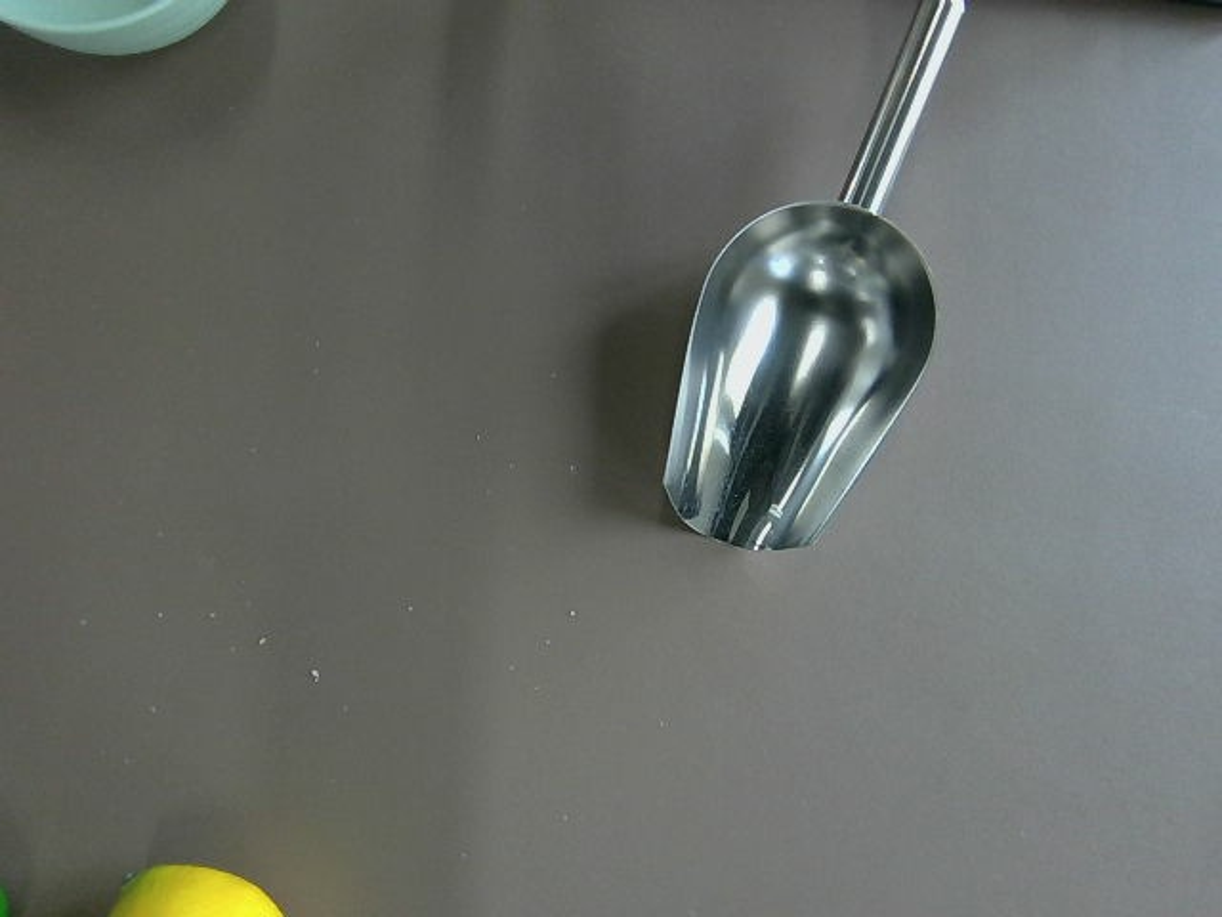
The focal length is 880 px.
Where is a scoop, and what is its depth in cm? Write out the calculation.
Location: (812, 329)
Endpoints: (728, 243), (932, 294)
Apparent size = sqrt((932 - 728)**2 + (294 - 243)**2) = 210 px
Actual size ~ 8.6 cm
Distance from the camera = focal length * actual size / apparent size = 880 * 8.6 / 210 = 36.0 cm
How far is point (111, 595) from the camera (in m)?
0.383
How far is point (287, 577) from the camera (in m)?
0.386
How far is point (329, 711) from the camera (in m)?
0.382
